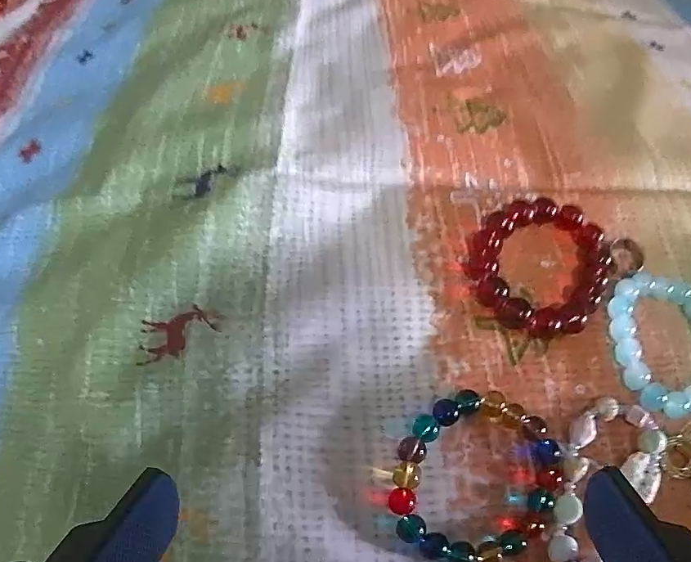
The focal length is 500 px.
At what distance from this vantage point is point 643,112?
0.906 feet

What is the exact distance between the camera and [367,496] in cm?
15.6

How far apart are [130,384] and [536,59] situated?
0.317 m

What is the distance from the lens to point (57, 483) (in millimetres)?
157

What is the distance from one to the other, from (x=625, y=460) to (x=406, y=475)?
0.086 m

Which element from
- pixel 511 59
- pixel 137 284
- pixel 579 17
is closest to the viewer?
pixel 137 284

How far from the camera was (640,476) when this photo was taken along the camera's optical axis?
0.151m

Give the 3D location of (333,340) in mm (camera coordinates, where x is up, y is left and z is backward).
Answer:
(-23, 5, -191)

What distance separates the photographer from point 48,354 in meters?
0.190

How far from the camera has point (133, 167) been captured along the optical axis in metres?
0.250

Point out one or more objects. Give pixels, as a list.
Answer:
- multicolour bead bracelet [476,478]

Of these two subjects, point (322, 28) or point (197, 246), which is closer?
point (197, 246)

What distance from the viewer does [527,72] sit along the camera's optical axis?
299 mm

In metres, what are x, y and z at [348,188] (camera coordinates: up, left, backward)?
(0.044, -0.001, -0.237)

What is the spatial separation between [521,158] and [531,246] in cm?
6.0

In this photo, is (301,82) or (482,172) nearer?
(482,172)

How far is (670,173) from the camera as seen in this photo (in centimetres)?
24.4
